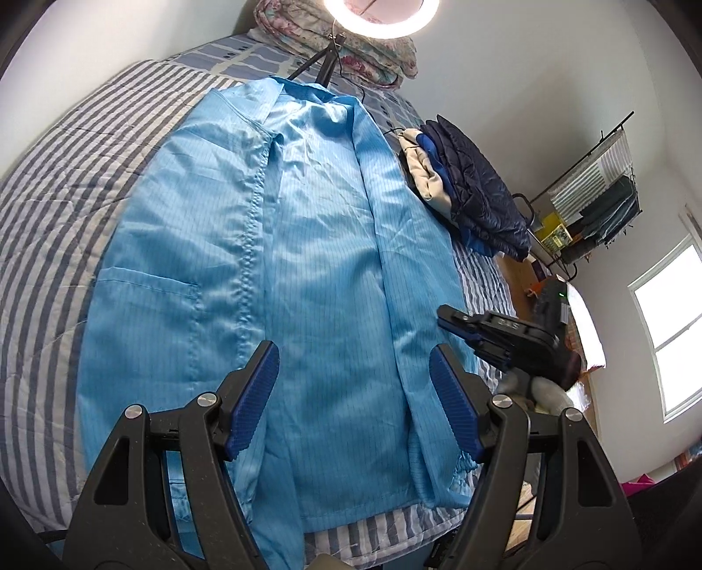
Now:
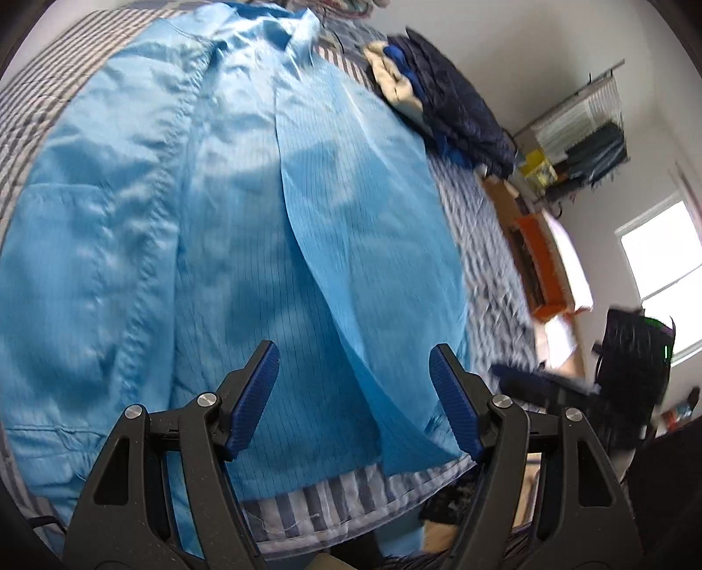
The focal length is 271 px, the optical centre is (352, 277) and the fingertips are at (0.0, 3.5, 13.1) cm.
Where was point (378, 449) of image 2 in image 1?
[406, 497]
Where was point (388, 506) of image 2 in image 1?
[408, 541]
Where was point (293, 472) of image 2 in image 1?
[343, 512]
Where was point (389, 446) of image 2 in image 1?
[416, 494]
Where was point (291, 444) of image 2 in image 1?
[343, 492]
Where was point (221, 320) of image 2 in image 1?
[299, 405]
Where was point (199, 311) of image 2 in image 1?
[281, 397]
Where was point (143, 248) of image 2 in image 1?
[235, 346]
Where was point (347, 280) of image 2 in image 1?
[391, 373]
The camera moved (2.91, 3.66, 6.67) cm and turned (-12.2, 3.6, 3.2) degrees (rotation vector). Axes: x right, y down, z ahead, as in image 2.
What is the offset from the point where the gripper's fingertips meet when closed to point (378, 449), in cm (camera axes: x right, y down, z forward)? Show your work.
In image 1: (406, 497)
Lens distortion: too large to triangulate
Depth ≈ 18.0 cm
Right of the camera ≈ 2.0 cm
Down from the camera ≈ 13.5 cm
From the fingertips = (right, down, depth) − fingertips = (2.0, 13.5, 18.0) − (0.0, 3.5, 13.1) = (2.0, 10.0, 4.9) cm
Would the fingertips close on that exact spot? no
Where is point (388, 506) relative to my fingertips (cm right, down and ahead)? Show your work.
In image 1: (408, 541)
Lens distortion: too large to triangulate
Depth ≈ 16.3 cm
Right of the camera ≈ 3.0 cm
Down from the camera ≈ 19.0 cm
From the fingertips = (right, down, depth) − fingertips = (3.0, 19.0, 16.3) − (0.0, 3.5, 13.1) = (3.0, 15.5, 3.2) cm
Would the fingertips close on that exact spot? no
